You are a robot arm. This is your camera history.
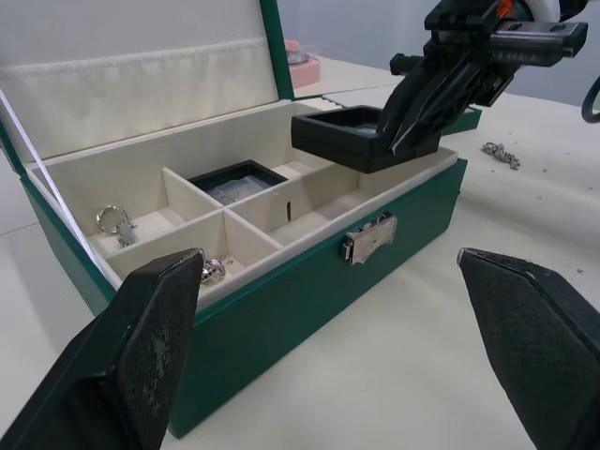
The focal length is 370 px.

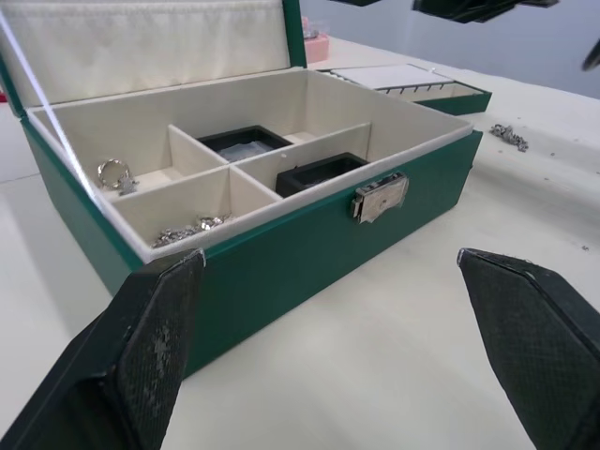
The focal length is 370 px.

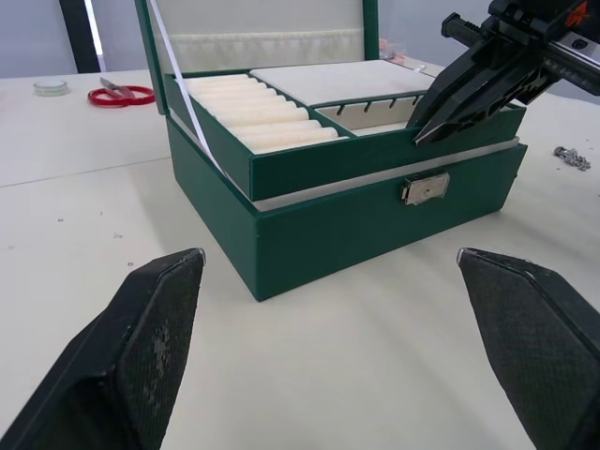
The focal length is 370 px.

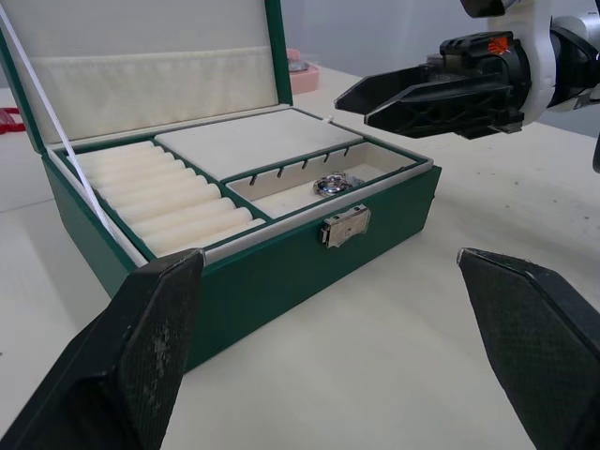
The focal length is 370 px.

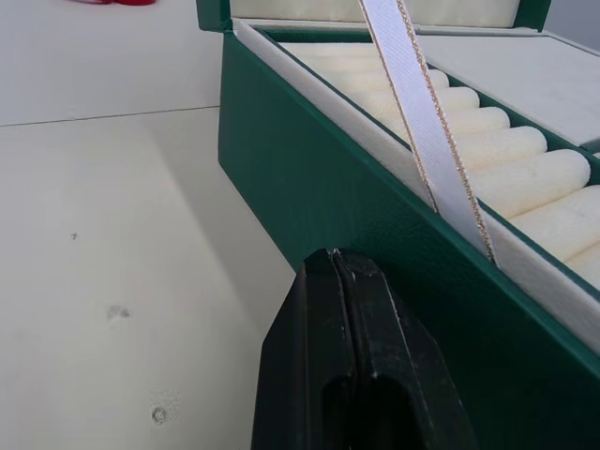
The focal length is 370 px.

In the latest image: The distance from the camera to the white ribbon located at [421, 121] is 71 mm.
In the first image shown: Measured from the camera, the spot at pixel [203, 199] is 240 mm away.
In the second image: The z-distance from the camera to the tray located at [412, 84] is 479 mm.
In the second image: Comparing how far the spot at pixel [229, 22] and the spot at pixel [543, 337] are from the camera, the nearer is the spot at pixel [543, 337].
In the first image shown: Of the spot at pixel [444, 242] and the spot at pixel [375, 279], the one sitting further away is the spot at pixel [444, 242].
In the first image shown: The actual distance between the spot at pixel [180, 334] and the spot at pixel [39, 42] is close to 243 mm.
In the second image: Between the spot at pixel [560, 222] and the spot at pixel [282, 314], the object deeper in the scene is the spot at pixel [560, 222].
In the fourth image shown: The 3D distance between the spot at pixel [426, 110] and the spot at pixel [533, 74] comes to 69 mm.
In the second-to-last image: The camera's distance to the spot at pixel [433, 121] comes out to 219 mm.
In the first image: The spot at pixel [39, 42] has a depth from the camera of 228 mm.
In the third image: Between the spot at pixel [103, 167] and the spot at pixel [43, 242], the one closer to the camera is the spot at pixel [43, 242].
